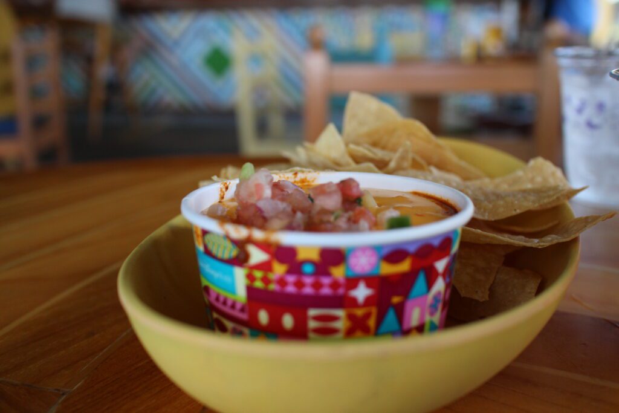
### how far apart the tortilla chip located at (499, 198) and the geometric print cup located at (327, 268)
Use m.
Around 0.159 metres

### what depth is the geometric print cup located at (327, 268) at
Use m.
Around 0.264 metres

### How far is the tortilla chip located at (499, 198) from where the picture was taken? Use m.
Around 0.391 metres

